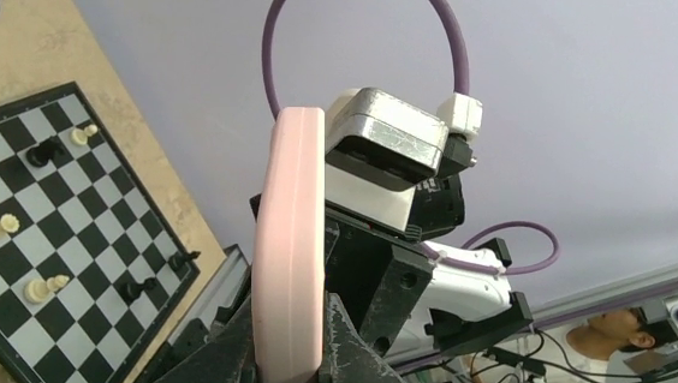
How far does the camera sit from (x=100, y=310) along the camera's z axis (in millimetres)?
564

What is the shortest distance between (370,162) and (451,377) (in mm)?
806

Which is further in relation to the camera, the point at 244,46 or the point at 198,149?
the point at 198,149

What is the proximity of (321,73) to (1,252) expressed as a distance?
19.08 inches

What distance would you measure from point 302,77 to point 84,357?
48.4 centimetres

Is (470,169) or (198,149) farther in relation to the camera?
(198,149)

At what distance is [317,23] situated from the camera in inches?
29.91

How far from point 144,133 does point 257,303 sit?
78.5cm

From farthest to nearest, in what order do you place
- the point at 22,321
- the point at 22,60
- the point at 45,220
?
the point at 22,60 → the point at 45,220 → the point at 22,321

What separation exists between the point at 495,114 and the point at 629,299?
1.147 feet

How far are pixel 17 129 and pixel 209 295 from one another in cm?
36.1

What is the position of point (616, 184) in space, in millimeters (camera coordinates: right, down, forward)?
(409, -10, 772)

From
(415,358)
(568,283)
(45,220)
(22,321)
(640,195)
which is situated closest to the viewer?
(22,321)

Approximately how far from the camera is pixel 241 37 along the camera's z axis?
0.783 m

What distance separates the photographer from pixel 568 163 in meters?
0.775

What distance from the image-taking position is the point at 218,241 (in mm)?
912

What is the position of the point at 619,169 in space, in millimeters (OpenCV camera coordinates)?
(410, -31, 765)

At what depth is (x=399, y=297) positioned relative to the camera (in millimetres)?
235

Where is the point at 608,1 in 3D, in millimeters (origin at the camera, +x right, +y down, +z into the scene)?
(360, -253, 706)

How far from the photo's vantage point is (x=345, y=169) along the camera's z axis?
0.800ft

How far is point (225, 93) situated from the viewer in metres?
0.815

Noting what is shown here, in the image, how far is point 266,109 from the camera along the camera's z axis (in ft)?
2.678

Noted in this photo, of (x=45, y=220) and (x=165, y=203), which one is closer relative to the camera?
(x=45, y=220)
